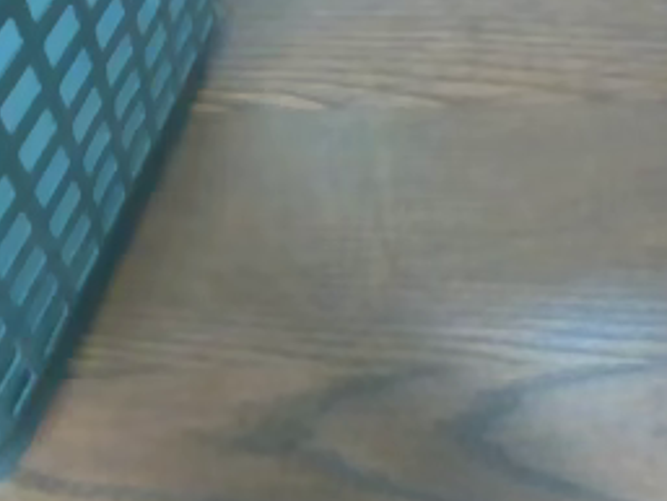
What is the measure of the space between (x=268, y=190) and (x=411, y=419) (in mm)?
162

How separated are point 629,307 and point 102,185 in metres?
0.27

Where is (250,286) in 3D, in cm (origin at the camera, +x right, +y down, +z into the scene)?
(-4.5, 2.0, 45.3)

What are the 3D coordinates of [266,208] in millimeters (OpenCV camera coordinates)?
(-39, -24, 483)

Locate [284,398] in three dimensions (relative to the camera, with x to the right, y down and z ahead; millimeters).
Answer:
(-25, 73, 415)

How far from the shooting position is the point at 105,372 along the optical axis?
429 mm

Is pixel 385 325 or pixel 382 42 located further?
pixel 382 42

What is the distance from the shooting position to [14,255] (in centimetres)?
36.2

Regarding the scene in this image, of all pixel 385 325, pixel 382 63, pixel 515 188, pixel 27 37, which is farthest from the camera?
pixel 382 63

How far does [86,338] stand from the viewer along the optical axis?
17.33 inches

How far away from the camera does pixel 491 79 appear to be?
20.95 inches

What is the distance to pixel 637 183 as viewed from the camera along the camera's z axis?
0.48 metres

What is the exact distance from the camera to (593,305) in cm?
43.5

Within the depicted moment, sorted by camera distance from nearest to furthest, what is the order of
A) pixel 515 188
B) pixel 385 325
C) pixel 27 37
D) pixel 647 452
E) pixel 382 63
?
pixel 27 37 < pixel 647 452 < pixel 385 325 < pixel 515 188 < pixel 382 63

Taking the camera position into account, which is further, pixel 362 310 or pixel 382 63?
pixel 382 63

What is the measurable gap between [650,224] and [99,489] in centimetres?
31.8

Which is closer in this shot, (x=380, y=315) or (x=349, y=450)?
(x=349, y=450)

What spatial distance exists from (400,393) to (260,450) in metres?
0.07

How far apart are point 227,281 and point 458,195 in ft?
0.46

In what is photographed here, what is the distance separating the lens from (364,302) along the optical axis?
1.457 ft

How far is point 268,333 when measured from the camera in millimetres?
437

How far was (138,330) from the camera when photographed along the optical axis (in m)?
0.44

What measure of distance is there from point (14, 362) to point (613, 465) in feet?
0.90
